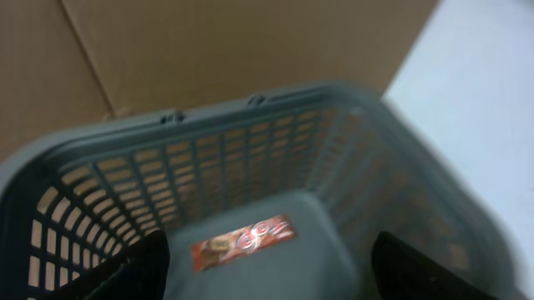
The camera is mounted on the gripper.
In order to align with the red-and-white packet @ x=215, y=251, should the arm translate left or right? Answer in a sentence. I'm going with left.
What is the remaining forward travel for the fingers to reach the red-and-white packet? Tell me briefly. 9.8 inches ahead.
